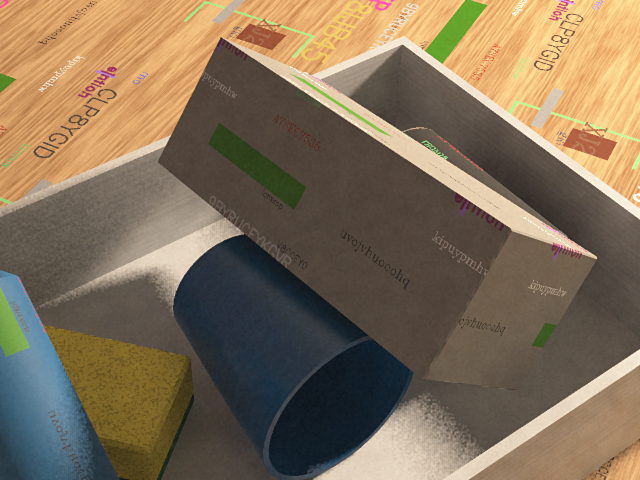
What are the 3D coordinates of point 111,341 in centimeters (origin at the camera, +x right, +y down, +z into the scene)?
(-10.3, 5.0, 57.2)

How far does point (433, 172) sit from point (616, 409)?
0.470 feet

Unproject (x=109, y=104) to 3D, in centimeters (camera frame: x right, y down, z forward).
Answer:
(-14.0, -9.0, 76.8)

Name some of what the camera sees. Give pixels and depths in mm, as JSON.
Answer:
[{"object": "cup", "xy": [277, 351], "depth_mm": 511}]

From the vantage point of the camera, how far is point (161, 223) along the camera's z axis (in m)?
0.657

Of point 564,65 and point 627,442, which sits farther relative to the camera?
point 564,65

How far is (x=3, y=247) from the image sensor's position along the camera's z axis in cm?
59.3

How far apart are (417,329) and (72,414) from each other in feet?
0.484

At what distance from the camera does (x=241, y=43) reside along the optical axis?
0.822 metres

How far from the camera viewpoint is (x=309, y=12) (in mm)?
853

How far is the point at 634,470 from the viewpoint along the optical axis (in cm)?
57.0

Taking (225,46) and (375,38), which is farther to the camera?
(375,38)

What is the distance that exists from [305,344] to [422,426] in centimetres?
10.6

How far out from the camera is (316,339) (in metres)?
0.508

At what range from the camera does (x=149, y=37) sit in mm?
825

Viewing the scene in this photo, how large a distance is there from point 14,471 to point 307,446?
15.6 cm

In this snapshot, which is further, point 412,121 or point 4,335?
point 412,121

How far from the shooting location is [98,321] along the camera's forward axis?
62.7 cm
